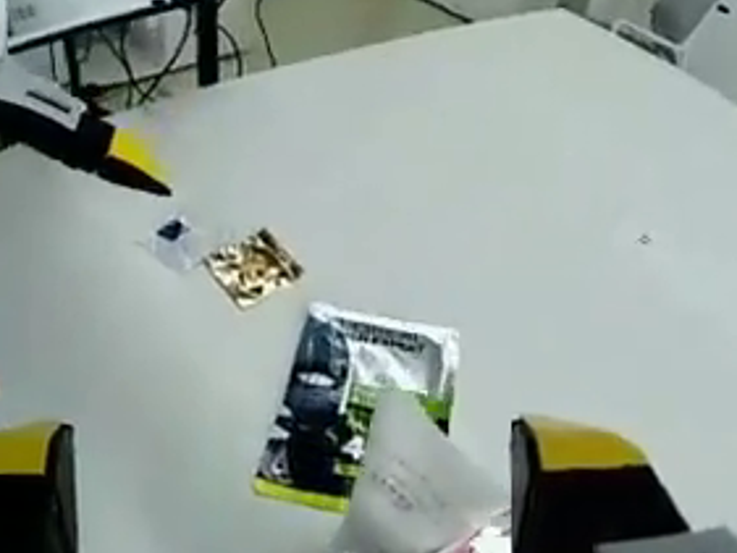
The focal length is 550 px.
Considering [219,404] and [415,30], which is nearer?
[219,404]

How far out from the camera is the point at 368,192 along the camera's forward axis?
53.6 centimetres

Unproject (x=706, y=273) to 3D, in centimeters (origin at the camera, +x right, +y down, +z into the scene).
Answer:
(36.4, 1.3, 51.5)

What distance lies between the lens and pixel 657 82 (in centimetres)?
84.3

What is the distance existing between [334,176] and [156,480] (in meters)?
0.34

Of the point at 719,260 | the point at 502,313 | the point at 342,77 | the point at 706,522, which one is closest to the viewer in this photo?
the point at 706,522

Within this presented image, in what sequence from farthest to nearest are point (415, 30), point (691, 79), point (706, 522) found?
point (415, 30) → point (691, 79) → point (706, 522)

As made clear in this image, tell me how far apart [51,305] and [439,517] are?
1.148 feet

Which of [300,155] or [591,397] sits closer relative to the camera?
[591,397]

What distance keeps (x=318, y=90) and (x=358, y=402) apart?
0.43 meters

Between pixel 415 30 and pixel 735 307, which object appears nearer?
pixel 735 307

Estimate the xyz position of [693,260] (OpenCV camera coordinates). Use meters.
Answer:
(0.354, -0.002, 0.527)

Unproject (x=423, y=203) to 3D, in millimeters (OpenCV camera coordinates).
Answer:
(54, -71, 537)

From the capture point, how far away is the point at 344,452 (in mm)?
351

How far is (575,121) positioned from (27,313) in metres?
0.68

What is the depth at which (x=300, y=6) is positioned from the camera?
273.3 centimetres

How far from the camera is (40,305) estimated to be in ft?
1.27

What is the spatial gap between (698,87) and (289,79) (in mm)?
768

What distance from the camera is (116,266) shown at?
0.43 meters

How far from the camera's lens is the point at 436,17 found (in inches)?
112.44

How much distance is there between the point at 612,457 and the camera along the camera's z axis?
96 millimetres

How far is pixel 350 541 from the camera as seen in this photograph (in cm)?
21.2

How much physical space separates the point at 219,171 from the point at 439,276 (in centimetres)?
24.0
